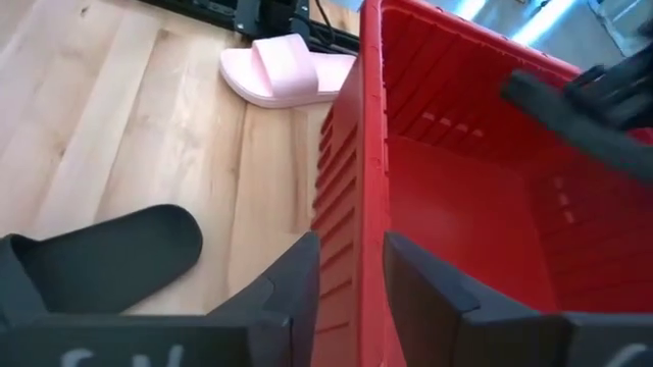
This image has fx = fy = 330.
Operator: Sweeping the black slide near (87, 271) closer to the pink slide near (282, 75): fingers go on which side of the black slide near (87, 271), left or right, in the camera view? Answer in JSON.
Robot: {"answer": "left"}
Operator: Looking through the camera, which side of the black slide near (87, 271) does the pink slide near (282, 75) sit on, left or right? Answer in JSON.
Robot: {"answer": "right"}
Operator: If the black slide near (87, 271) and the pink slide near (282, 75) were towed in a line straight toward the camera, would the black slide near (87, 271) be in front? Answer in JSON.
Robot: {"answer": "yes"}
